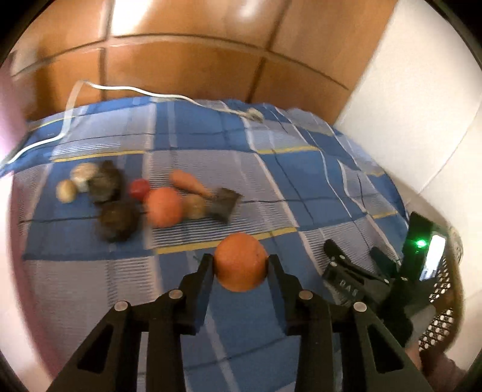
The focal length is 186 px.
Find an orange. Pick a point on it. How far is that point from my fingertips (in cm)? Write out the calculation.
Where the fingertips would meet: pixel (238, 258), depth ≈ 13.1 cm
Orange: pixel (240, 265), depth ≈ 10.4 cm
Forward = object depth − fingertip depth = 10.4 − 13.1 = -2.7 cm
Right of the fingertips ≈ 0.1 cm
Down from the fingertips ≈ -0.3 cm
Straight-line distance = √(forward² + right² + down²) = √((-2.7)² + 0.1² + (-0.3)²) = 2.7 cm
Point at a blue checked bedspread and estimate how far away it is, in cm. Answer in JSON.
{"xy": [301, 168], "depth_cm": 31.3}
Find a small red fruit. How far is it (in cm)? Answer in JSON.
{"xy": [139, 188], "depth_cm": 17.7}
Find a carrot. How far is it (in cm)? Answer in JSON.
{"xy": [190, 184], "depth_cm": 20.6}
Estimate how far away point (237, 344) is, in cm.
12.5
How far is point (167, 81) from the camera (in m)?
0.333
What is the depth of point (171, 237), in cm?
17.3
